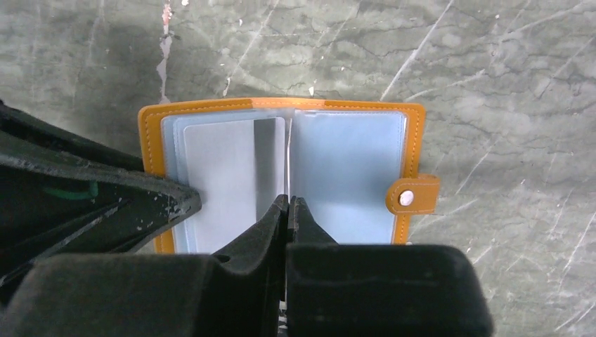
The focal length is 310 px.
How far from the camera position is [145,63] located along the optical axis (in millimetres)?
170

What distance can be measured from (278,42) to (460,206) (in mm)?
153

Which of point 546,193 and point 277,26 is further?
point 546,193

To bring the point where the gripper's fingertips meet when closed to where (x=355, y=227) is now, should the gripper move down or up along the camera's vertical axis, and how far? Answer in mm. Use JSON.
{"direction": "down", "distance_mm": 19}

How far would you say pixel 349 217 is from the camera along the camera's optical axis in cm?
19.1

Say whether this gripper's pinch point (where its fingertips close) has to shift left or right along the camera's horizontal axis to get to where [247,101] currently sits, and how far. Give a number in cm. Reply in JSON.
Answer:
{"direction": "left", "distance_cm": 2.5}

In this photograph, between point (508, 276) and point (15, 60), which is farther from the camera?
point (508, 276)

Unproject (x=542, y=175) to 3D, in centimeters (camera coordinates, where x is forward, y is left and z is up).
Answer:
(19.2, -15.2, -0.6)

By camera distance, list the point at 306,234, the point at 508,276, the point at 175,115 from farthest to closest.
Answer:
the point at 508,276 > the point at 175,115 > the point at 306,234

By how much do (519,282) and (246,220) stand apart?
0.204 metres

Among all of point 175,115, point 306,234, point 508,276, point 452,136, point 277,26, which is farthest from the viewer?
point 508,276

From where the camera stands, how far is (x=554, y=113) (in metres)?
0.179

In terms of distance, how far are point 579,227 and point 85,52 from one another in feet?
1.079

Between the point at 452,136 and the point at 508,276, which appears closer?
the point at 452,136

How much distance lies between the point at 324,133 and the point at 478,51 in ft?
0.315

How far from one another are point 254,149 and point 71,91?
4.50 inches

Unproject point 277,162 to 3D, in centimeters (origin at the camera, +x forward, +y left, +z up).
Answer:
(17.8, 1.5, 0.3)

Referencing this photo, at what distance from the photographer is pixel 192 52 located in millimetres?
168

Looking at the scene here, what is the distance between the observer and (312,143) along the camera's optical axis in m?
0.177

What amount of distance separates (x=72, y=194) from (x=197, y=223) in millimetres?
63

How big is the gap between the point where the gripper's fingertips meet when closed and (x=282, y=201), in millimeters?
10

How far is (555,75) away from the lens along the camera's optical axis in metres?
0.171

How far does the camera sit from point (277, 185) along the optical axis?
0.596 ft

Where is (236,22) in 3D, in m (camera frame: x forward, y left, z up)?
(0.163, 0.036, 0.077)

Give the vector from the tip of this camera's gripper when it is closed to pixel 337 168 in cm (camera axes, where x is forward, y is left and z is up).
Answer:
(3.1, -2.5, 1.8)

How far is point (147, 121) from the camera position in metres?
0.137

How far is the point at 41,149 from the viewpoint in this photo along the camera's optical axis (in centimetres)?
10.1
